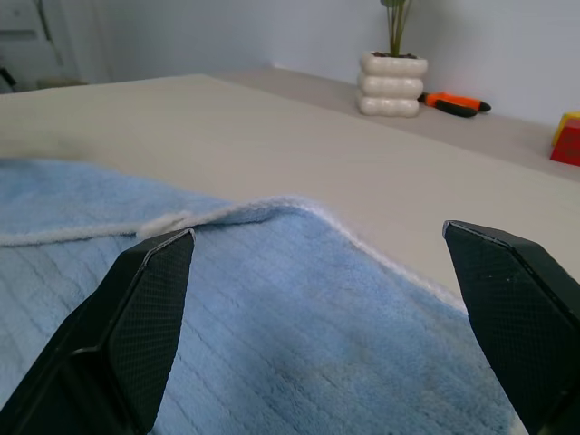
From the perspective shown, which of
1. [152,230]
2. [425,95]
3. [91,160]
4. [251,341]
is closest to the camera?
[251,341]

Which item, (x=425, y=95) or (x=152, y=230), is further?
(x=425, y=95)

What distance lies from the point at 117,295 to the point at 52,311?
139 mm

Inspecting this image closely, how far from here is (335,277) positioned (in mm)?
203

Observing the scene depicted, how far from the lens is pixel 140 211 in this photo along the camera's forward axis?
24.7cm

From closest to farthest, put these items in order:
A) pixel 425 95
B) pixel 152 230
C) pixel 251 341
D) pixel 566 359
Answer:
pixel 566 359
pixel 251 341
pixel 152 230
pixel 425 95

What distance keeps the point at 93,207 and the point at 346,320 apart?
18.9 centimetres

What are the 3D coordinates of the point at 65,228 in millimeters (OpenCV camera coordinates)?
(-141, 8, 227)

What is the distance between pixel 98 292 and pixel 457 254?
0.086m

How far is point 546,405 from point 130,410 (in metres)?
0.073

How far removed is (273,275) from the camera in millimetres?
202

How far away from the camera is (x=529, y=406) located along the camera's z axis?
0.222 feet

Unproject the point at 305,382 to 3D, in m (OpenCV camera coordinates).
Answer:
(0.007, 0.066, 0.143)

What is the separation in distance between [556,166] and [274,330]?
372 mm

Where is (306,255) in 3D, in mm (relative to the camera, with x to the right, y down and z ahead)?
(12, 24, 219)

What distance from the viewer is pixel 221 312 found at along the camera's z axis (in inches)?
6.81

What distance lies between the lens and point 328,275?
8.06 inches

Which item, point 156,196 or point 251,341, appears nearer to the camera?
point 251,341

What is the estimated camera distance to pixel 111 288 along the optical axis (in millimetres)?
66

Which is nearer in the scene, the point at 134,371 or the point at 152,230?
the point at 134,371

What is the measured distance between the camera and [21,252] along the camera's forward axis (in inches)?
8.32

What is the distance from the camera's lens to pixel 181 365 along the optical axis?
147 millimetres

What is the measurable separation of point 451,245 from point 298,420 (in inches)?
3.30
